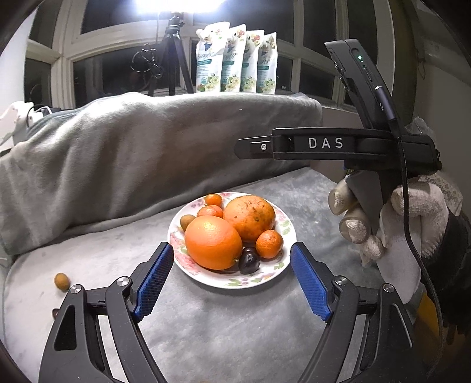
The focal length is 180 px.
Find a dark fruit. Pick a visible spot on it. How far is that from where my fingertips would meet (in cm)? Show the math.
Where the fingertips would meet: at (231, 242), depth ~ 13.1 cm
Dark fruit: at (249, 261), depth ~ 20.0 cm
Ahead = object depth - fingertip depth = 20.0 - 13.1 = 6.9 cm
Right of the fingertips ~ 2.1 cm
Down from the fingertips ~ 4.1 cm
Straight-line distance = sqrt(ahead**2 + right**2 + down**2) = sqrt(6.9**2 + 2.1**2 + 4.1**2) = 8.3 cm
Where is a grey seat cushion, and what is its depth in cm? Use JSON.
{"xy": [262, 333], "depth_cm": 15.2}
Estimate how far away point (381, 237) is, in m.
0.112
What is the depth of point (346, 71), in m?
0.086
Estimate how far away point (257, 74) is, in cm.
48.0
